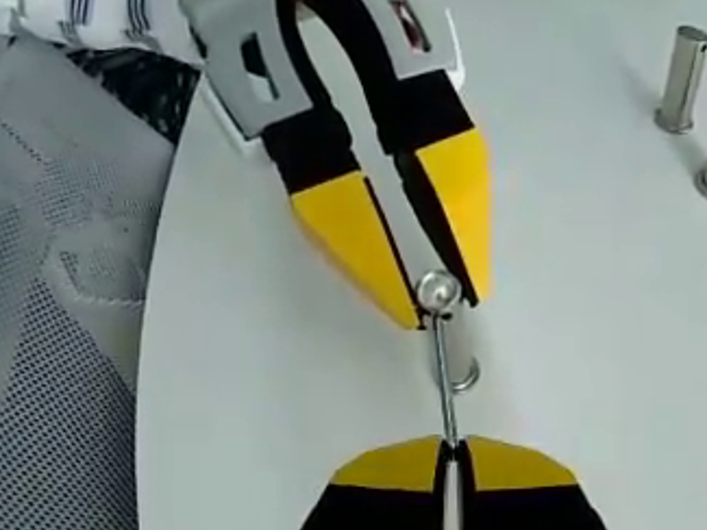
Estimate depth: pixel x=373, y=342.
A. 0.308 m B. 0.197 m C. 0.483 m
B
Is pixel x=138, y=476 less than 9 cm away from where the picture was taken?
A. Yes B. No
B
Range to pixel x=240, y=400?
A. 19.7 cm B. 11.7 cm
A
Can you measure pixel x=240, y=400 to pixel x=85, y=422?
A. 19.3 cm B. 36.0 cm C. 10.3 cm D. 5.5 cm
C
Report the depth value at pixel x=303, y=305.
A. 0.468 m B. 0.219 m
B
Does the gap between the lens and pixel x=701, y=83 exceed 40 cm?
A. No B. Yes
A
